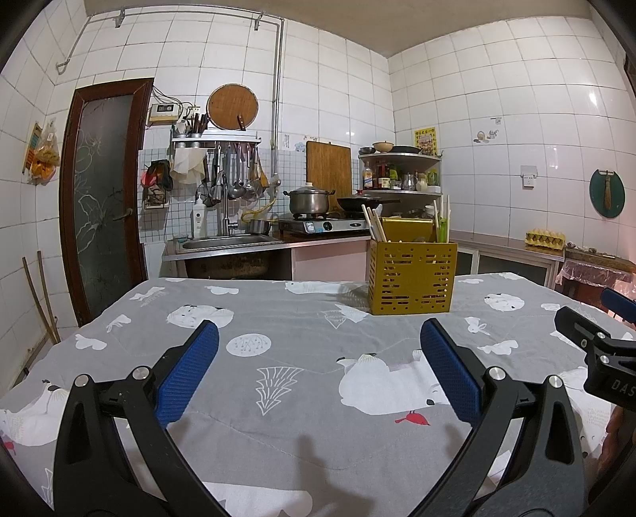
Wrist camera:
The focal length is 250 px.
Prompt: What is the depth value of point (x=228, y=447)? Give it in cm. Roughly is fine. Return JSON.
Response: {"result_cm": 14}

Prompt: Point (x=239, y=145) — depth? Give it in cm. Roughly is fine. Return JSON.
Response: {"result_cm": 146}

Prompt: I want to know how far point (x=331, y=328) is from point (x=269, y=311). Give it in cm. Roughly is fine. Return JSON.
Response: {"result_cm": 12}

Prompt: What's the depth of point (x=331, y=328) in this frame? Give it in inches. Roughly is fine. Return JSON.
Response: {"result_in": 14}

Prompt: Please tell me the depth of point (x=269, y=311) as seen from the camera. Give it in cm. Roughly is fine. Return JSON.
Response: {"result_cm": 42}

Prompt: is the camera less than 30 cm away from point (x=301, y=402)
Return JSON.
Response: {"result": true}

